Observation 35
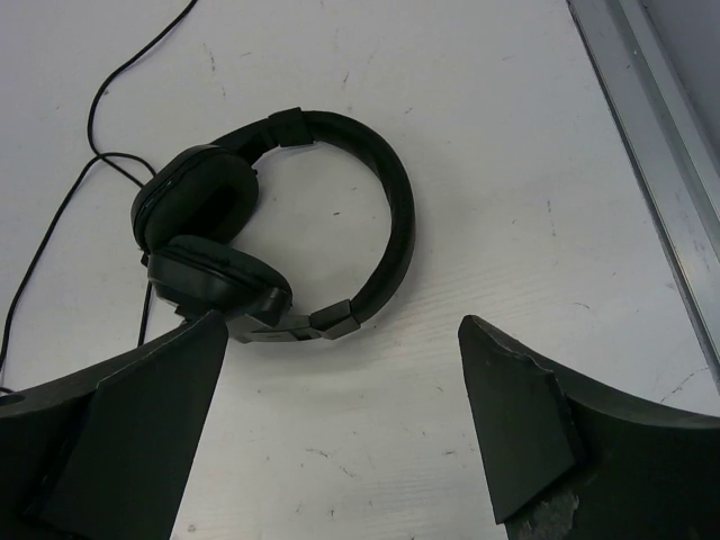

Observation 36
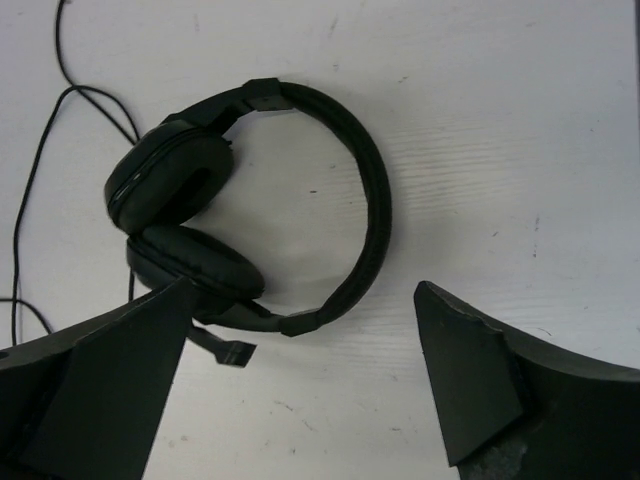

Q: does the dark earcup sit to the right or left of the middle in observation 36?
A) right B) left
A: B
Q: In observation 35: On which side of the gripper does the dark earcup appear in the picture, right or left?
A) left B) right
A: A
